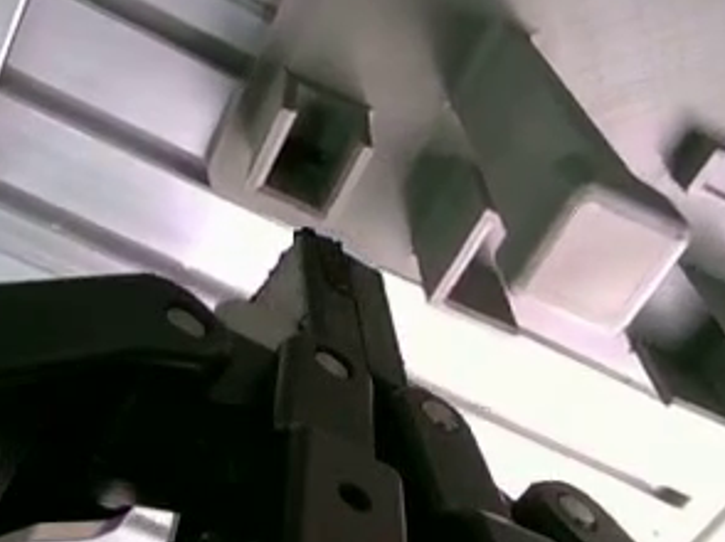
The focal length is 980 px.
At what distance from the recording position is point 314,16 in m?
0.313

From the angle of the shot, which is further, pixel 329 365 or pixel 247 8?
pixel 247 8

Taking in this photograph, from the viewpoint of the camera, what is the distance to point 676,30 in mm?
322

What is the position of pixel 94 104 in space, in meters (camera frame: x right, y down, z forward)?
(-0.090, -0.056, 0.326)

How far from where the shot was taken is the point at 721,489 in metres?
0.417

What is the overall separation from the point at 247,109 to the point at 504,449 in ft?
0.572

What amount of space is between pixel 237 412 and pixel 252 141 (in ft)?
0.689

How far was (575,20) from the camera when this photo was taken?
318mm

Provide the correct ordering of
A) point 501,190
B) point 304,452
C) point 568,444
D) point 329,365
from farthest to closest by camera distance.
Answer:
point 568,444 → point 501,190 → point 329,365 → point 304,452

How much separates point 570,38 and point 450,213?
0.065 metres

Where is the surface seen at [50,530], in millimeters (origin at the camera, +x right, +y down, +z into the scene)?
(-35, 30, 106)

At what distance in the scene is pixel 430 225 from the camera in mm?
340

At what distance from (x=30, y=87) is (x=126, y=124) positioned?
3.4cm

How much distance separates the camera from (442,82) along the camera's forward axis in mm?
324

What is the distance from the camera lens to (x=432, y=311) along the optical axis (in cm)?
36.9

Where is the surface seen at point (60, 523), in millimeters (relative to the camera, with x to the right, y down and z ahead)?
(-34, 28, 106)

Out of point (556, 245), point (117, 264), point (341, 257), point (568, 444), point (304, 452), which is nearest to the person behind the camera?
point (304, 452)

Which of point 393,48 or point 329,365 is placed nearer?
point 329,365

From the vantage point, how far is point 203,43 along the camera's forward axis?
0.320 meters

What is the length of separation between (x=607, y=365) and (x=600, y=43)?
0.126m

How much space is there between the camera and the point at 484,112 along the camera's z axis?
0.294m

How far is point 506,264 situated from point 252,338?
0.302 ft
